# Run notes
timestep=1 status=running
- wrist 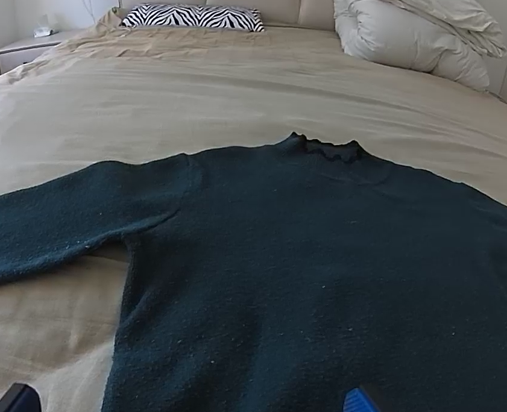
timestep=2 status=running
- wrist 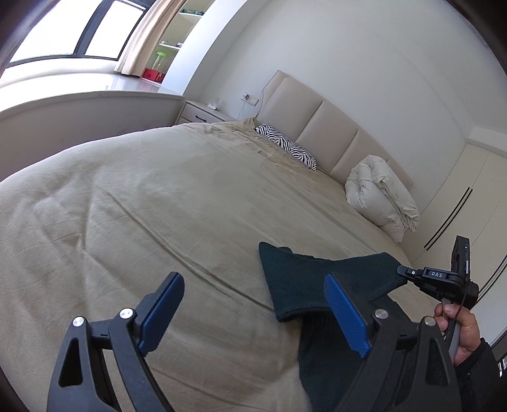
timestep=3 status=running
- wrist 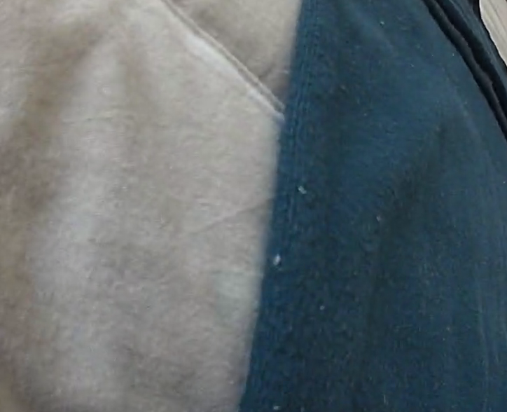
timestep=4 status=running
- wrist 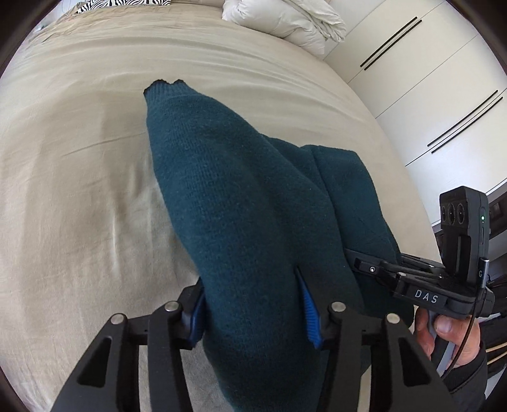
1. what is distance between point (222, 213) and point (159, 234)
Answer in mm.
63 mm
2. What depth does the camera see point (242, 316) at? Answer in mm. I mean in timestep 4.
79 mm
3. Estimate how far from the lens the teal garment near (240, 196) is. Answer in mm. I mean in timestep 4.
91 mm
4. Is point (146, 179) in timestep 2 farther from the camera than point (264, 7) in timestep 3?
Yes
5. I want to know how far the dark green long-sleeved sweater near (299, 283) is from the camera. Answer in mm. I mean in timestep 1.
284 mm
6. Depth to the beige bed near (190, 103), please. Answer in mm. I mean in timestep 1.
614 mm
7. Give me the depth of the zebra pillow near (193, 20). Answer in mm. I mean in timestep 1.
1449 mm
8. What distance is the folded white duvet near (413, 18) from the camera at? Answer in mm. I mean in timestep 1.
1151 mm
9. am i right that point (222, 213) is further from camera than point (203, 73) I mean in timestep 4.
No
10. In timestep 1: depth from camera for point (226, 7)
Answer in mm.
1557 mm
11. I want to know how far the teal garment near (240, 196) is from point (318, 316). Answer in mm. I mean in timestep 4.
64 mm
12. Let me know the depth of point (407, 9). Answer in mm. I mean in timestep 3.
234 mm
